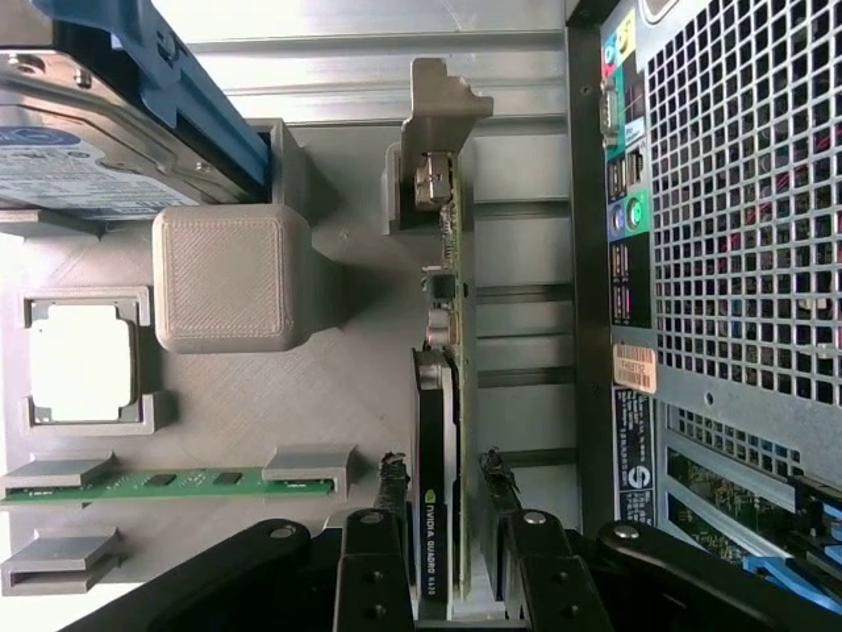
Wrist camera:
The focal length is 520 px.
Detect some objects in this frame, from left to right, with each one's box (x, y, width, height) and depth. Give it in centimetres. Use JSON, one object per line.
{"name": "hard drive", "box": [0, 0, 270, 220], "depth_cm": 10.9}
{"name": "green RAM stick", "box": [0, 467, 333, 40], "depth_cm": 22.2}
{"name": "gray plastic holder", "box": [0, 528, 120, 68], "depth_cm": 21.4}
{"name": "CPU processor", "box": [30, 305, 107, 118], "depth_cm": 21.9}
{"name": "gray plastic holder", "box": [262, 445, 93, 57], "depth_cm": 22.5}

